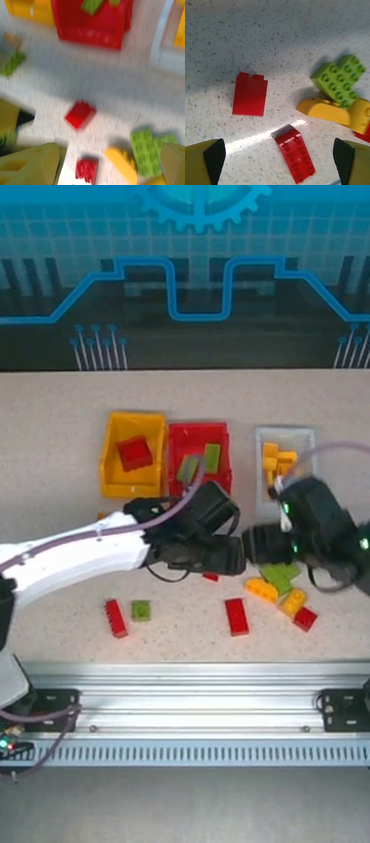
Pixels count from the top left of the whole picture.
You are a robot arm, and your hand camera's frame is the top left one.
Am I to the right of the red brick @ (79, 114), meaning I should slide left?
yes
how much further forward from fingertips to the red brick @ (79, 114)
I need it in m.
Looks like 0.132 m.
